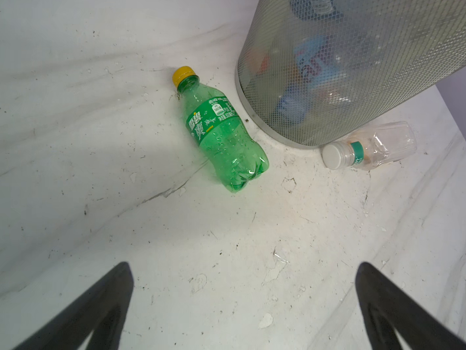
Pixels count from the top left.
If the white-capped bottle @ (377, 145) were pushed toward the right edge of the photo, would it get horizontally farther from the green soda bottle @ (237, 157)?
[A] no [B] yes
[B]
If the white-capped bottle @ (377, 145)'s image x-coordinate (increasing rightward) were mistakenly reported using the green soda bottle @ (237, 157)'s, would the value be too small or too large?
[A] too large [B] too small
[B]
